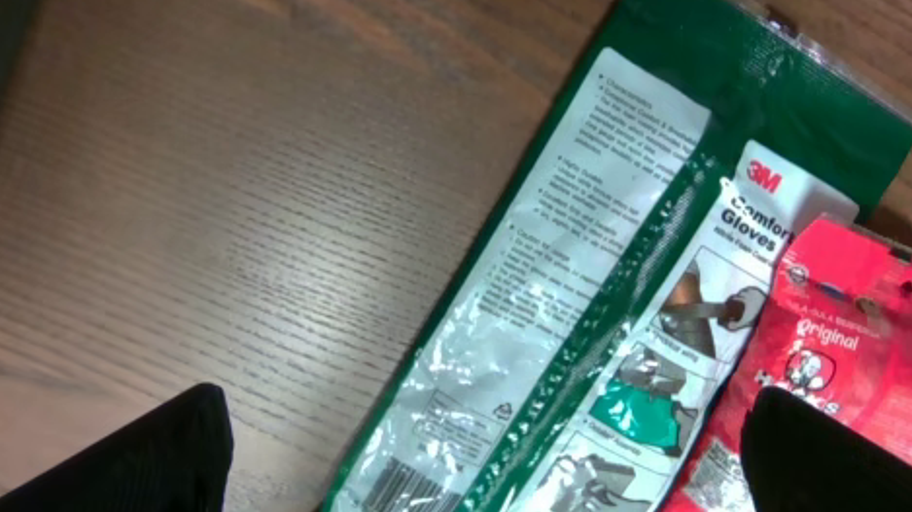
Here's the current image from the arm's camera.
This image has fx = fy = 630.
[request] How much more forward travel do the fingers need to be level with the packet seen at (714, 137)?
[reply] 16.5 cm
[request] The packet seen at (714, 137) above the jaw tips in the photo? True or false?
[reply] True
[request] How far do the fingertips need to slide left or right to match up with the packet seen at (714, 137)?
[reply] 9.2 cm right
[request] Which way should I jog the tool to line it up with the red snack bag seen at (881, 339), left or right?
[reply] Right
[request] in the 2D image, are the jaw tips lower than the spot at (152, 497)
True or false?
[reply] False
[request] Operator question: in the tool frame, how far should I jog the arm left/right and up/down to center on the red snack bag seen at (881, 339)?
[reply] 15.9 cm right and 8.8 cm down
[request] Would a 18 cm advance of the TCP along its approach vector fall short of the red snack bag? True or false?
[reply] False
